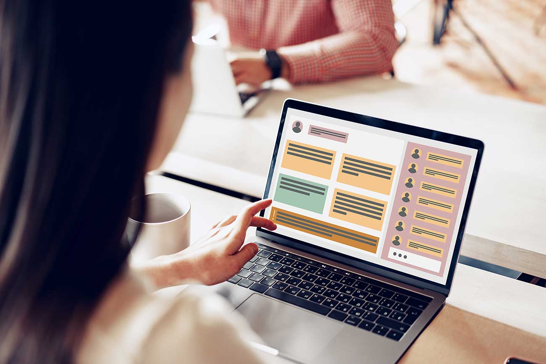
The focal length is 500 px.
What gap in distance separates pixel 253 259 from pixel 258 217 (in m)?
0.07

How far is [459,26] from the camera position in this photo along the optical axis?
13.5 feet

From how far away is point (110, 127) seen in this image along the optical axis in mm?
389

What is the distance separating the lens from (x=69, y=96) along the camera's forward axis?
1.20ft

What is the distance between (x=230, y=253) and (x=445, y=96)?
81 cm

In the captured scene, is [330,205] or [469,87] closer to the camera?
[330,205]

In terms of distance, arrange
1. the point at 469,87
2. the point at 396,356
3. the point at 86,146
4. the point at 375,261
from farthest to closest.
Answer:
the point at 469,87 > the point at 375,261 > the point at 396,356 > the point at 86,146

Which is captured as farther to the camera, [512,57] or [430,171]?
[512,57]

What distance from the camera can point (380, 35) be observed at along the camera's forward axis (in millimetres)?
1515

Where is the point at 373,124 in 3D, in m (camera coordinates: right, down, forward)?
(0.15, -0.09, 0.77)

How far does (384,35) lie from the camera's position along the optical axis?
1521 millimetres

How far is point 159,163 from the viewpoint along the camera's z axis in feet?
1.73

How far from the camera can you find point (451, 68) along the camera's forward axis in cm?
343

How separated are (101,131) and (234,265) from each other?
41cm

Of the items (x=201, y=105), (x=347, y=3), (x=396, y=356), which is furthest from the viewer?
(x=347, y=3)

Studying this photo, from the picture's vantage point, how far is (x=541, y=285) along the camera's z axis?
1021 millimetres

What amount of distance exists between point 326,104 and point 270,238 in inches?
21.6

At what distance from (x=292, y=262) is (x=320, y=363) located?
198 mm

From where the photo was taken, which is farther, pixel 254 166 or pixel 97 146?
pixel 254 166

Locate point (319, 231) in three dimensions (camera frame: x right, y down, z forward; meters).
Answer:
(0.07, 0.08, 0.81)

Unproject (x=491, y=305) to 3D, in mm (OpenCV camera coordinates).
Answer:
(326, 185, 754)

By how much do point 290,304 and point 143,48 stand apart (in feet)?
1.49

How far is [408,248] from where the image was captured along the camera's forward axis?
29.4 inches
